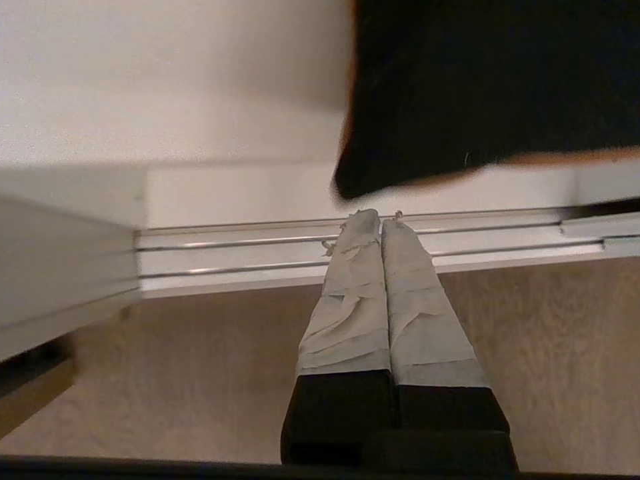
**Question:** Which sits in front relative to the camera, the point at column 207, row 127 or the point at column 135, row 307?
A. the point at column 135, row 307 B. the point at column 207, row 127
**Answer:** B

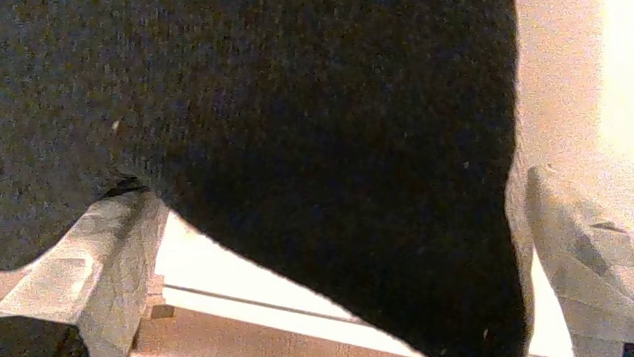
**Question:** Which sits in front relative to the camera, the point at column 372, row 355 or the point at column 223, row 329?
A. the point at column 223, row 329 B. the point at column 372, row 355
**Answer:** B

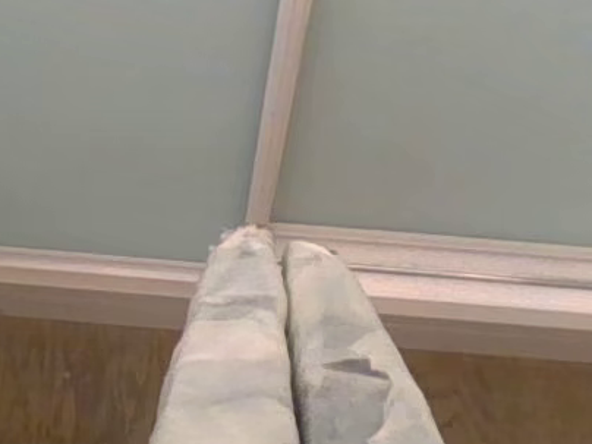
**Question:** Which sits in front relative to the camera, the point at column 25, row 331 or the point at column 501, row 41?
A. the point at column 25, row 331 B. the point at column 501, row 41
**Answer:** B

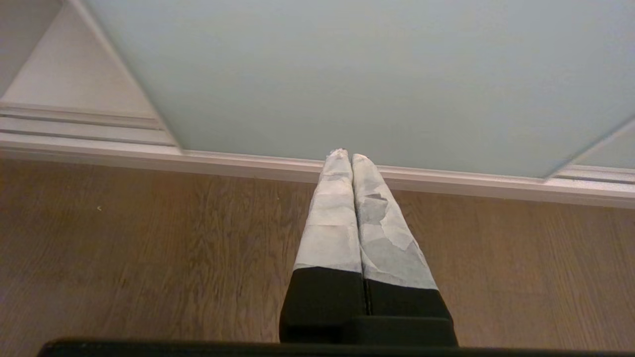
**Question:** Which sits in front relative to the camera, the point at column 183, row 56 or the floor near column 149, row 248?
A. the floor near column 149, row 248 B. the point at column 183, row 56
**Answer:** B

